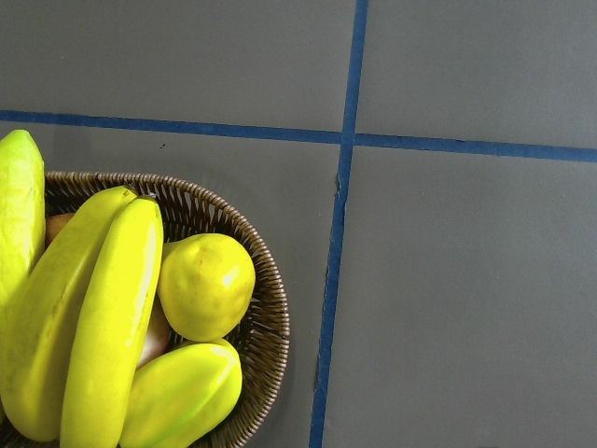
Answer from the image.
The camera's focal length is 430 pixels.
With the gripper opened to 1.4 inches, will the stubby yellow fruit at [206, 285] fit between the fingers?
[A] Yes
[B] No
[B]
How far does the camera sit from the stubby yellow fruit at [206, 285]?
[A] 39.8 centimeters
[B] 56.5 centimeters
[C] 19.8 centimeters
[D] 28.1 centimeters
[D]
